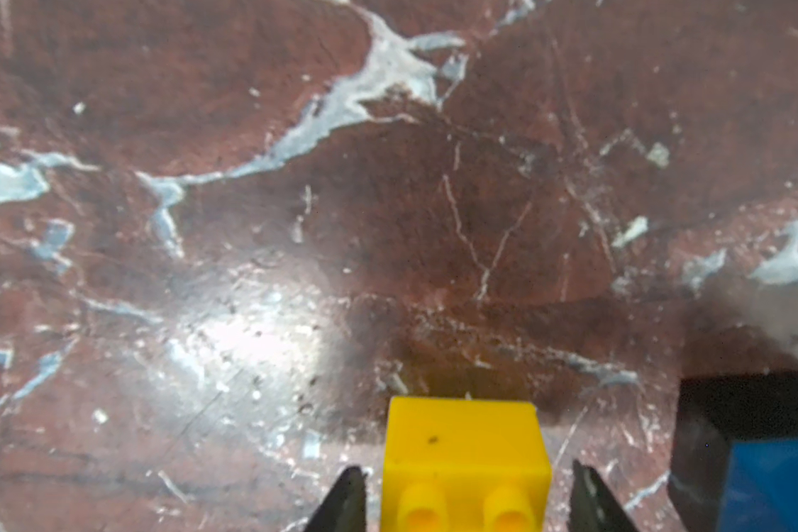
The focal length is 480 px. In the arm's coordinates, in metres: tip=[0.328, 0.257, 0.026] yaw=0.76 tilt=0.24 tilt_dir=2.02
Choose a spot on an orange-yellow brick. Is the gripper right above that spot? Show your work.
Orange-yellow brick: pixel (466, 460)
Going straight down, the gripper lands at: (470, 489)
Gap right in the image ≈ -0.002 m
Gap up in the image ≈ 0.013 m
Image right, in the arm's axes = (cos(yaw), sin(yaw)) = (cos(0.76), sin(0.76)) = (0.725, 0.689)
Image up, in the arm's axes = (-sin(yaw), cos(yaw)) = (-0.689, 0.725)
Move = gap right · image right + gap up · image up = -0.002 · (0.725, 0.689) + 0.013 · (-0.689, 0.725) = (-0.010, 0.008) m
Goal = tip + move = (0.328, 0.257) + (-0.010, 0.008) = (0.318, 0.265) m
Length of the move = √((-0.010)² + 0.008²) = 0.013 m
Lined up (within 0.02 m)? 0.013 < 0.02, so yes
